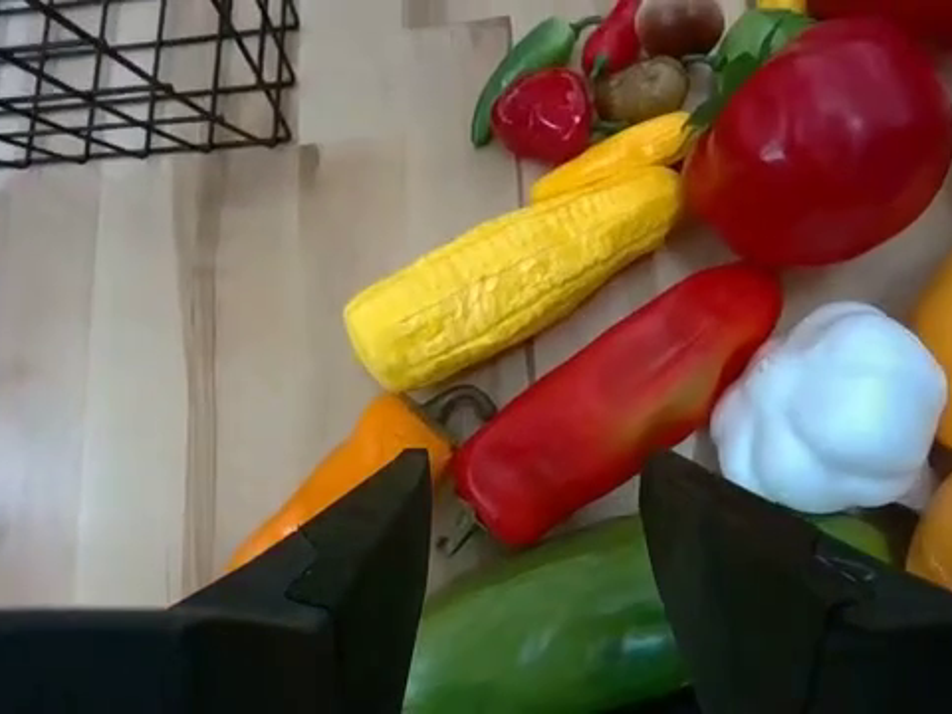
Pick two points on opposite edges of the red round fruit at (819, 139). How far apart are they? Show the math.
Physical size ≈ 5.8 cm
Edge pixels: (756, 73), (904, 228)
Size in pixels = √((904 - 756)² + (228 - 73)²) = 214 px
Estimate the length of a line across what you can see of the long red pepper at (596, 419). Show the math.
Physical size ≈ 11.5 cm
Edge pixels: (474, 509), (780, 286)
Size in pixels = √((780 - 474)² + (509 - 286)²) = 379 px
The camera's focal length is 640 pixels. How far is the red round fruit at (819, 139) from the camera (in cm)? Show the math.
Depth = focal length × physical size / size in pixels = 640 × 5.8 / 214 = 17.3 cm
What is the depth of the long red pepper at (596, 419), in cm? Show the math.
Depth = focal length × physical size / size in pixels = 640 × 11.5 / 379 = 19.4 cm
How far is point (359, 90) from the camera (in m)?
0.254
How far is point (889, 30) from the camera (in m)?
0.161
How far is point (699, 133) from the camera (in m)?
0.193
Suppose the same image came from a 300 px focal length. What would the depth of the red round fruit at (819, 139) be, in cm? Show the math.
Depth = focal length × physical size / size in pixels = 300 × 5.8 / 214 = 8.1 cm
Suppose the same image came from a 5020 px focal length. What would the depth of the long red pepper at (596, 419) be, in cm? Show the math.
Depth = focal length × physical size / size in pixels = 5020 × 11.5 / 379 = 152.3 cm
